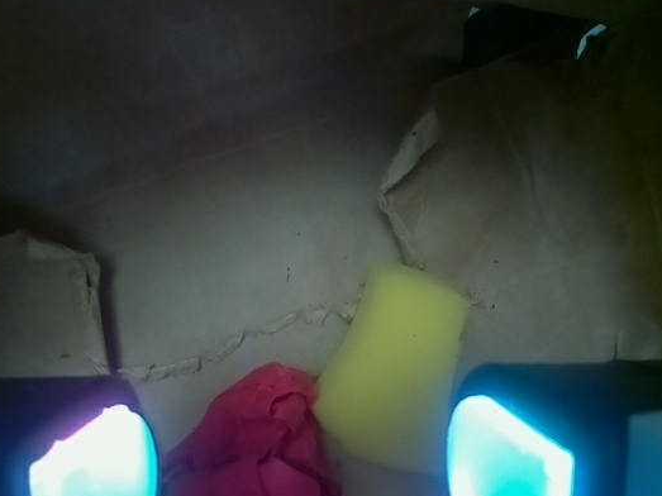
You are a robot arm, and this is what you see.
range to the surface at (409, 435) ... 0.11 metres
range the surface at (555, 357) to the surface at (571, 42) ... 0.10 metres
the surface at (555, 357) distance to camera ... 0.14 metres
range to the surface at (224, 310) ... 0.13 metres
real distance the surface at (563, 237) to the surface at (224, 310) ... 0.11 metres
true distance the surface at (441, 418) to the surface at (465, 67) ... 0.11 metres
the surface at (465, 67) distance to camera ... 0.14 metres
less depth (the surface at (563, 237) vs the surface at (441, 418)) ... the surface at (441, 418)
